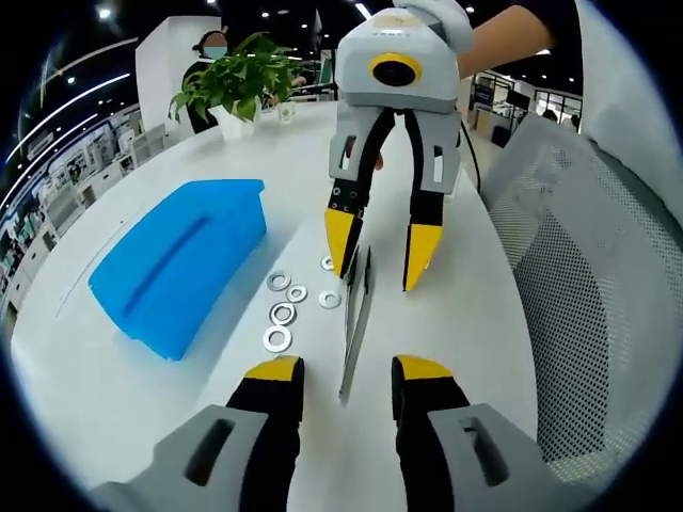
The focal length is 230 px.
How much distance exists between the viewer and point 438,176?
0.427ft

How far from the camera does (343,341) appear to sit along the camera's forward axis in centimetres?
13.3

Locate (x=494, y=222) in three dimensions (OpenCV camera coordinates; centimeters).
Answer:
(21.1, -4.9, 26.9)

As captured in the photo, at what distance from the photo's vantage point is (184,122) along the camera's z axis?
73.17 inches

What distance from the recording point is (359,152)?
0.143 metres

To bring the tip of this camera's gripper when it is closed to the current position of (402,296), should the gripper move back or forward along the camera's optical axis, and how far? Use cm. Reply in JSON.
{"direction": "forward", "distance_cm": 4.2}

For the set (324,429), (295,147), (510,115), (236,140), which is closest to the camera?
(324,429)

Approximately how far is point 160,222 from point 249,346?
0.561ft

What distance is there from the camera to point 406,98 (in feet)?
0.366

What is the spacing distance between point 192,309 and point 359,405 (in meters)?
0.124

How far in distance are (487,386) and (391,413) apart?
0.208 ft

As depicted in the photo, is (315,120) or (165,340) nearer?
(165,340)

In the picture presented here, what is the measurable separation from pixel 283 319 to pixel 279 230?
10.2cm

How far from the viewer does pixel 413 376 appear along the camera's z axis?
3.35 inches

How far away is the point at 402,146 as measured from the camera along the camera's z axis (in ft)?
1.410

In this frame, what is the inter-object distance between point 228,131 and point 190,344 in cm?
67.0

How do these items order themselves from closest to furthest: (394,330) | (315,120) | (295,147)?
1. (394,330)
2. (295,147)
3. (315,120)

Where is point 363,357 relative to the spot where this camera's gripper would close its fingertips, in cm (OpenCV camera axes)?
(0.7, 0.2, 1.0)

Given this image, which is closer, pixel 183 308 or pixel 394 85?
pixel 394 85

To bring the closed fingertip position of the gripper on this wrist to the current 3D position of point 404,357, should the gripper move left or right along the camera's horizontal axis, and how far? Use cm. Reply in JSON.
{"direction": "right", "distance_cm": 2.6}

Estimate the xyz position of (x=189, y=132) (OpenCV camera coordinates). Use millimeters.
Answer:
(-1918, -1514, 1948)

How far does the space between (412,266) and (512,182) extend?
0.810 feet

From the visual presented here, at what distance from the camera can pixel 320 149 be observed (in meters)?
0.411

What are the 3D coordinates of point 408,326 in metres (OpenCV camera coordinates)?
(0.041, 0.046, 0.139)

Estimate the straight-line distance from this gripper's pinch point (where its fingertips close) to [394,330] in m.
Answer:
0.037

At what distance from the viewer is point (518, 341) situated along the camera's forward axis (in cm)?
12.1

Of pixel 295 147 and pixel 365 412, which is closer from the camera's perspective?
pixel 365 412
